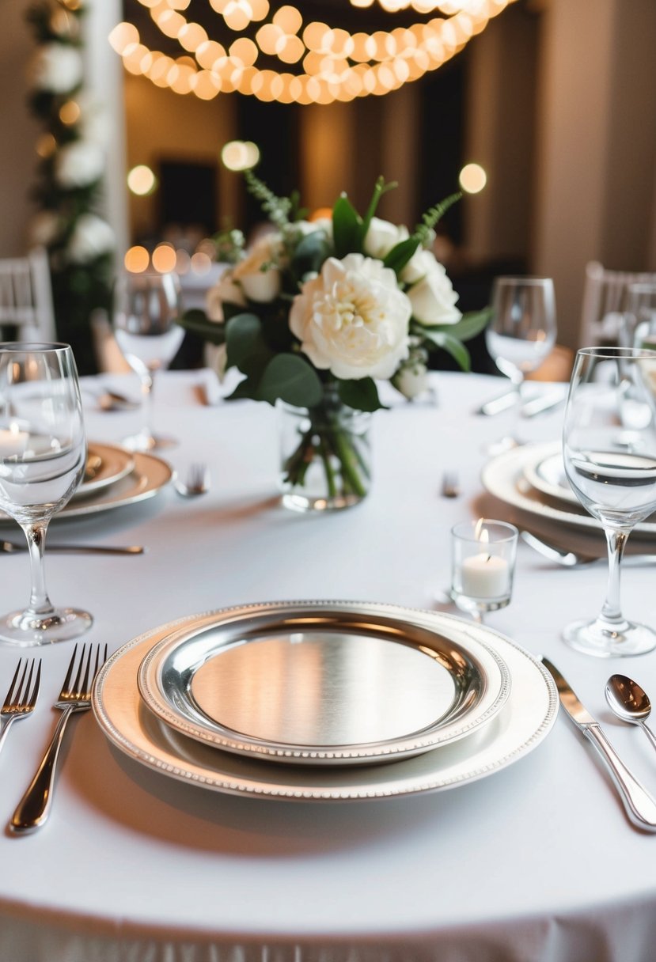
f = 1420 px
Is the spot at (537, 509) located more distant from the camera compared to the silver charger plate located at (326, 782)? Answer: yes
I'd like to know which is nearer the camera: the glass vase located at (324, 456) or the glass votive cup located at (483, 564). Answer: the glass votive cup
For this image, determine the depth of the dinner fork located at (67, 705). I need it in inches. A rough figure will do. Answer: 39 in
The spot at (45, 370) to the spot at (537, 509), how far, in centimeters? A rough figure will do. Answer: 52 cm
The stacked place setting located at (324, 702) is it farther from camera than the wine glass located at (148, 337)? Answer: no
